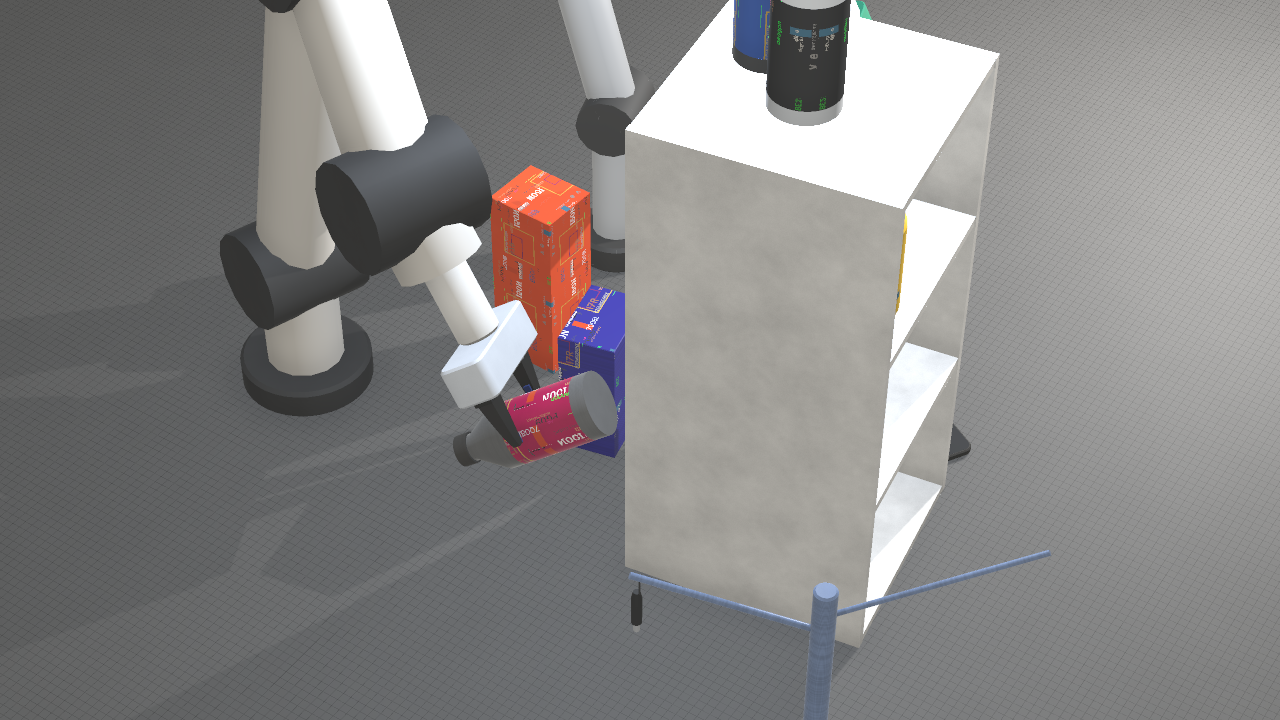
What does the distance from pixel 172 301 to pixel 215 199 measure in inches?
7.29

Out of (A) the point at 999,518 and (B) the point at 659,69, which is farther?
(B) the point at 659,69

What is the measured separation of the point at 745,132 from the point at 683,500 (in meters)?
0.42

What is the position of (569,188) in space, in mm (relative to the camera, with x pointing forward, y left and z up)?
(2500, 73, 179)

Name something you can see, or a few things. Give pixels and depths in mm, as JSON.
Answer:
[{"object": "box", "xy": [541, 254], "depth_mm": 2489}]

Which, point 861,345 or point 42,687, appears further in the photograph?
point 42,687

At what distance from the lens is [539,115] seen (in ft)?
9.65

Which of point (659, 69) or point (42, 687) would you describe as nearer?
point (42, 687)

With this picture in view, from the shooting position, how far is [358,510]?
96.07 inches

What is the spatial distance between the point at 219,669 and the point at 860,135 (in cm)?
80.3

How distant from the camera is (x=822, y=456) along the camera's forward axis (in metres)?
2.17

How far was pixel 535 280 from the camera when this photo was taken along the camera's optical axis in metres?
2.52

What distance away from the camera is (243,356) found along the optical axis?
8.401ft

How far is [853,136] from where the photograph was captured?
2019 millimetres

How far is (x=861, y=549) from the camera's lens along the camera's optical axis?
2.22 m

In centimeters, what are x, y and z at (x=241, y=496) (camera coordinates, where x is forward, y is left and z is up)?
(245.4, 40.7, -13.9)

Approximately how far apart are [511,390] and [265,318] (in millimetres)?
282

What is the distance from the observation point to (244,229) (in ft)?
8.03
